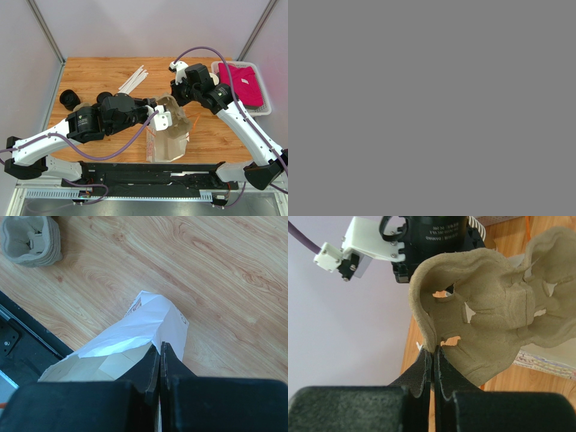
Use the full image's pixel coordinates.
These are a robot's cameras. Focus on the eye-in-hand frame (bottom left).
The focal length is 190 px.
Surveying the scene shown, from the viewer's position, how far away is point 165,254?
416mm

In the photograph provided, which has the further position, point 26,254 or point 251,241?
point 26,254

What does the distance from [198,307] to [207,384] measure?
1.274 feet

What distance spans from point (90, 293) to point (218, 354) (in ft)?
1.035

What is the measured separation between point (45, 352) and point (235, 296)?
455mm

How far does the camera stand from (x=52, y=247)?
1.317ft

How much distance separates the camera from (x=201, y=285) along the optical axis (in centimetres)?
40.1

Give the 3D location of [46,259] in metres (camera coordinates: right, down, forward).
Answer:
(-0.198, -0.132, 0.411)

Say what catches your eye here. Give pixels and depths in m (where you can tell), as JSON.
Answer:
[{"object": "table", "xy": [241, 270], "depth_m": 0.382}, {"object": "white paper bag", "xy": [146, 319]}]

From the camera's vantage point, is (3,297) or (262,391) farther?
(3,297)

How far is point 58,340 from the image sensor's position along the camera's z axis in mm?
484

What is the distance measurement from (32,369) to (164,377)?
19.80 inches

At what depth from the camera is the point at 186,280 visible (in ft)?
1.336

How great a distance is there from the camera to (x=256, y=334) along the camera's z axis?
0.378 metres

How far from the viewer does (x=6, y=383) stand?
0.509m

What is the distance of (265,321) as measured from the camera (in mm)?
374

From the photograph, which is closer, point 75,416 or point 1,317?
point 75,416

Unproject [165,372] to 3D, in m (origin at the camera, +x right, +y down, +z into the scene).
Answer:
(0.009, 0.022, 0.086)
